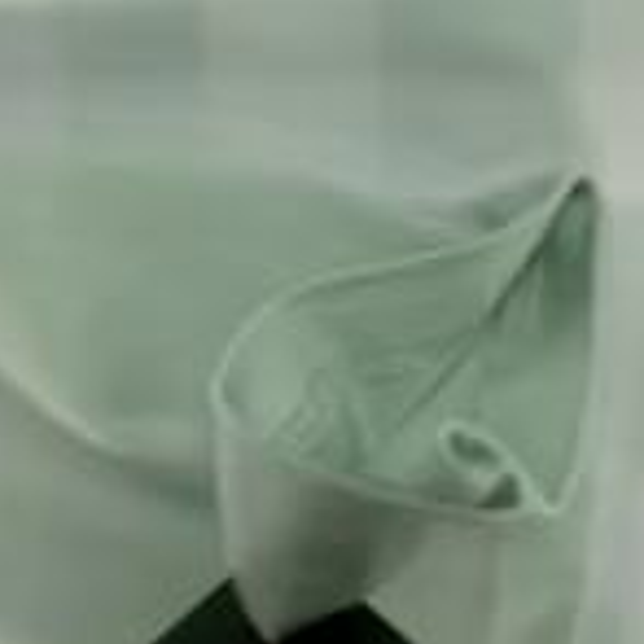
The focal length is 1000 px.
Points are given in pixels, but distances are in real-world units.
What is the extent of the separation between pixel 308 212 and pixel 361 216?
13mm

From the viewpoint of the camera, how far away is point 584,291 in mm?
214

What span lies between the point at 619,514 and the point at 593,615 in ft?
0.093

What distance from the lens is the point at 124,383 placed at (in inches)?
10.48

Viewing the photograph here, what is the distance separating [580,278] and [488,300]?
0.020m

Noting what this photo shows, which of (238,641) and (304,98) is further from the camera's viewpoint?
(304,98)

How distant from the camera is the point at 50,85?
0.250m

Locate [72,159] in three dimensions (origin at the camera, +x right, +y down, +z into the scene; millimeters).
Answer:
(-63, -41, 254)

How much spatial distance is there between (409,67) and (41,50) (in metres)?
0.095

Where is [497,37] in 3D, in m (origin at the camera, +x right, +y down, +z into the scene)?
(0.034, -0.056, 0.203)

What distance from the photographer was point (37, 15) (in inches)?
9.66

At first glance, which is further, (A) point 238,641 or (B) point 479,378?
(B) point 479,378

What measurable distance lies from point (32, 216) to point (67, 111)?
3.1 cm

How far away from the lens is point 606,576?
0.767 feet

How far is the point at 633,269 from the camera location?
207 millimetres

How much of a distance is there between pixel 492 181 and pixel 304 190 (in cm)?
4.3

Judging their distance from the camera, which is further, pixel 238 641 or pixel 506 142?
pixel 506 142

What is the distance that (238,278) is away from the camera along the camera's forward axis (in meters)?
0.244

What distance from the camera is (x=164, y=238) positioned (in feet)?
0.818

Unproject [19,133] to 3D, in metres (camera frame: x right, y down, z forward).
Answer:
(-0.078, -0.048, 0.258)

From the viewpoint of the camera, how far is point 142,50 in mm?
237
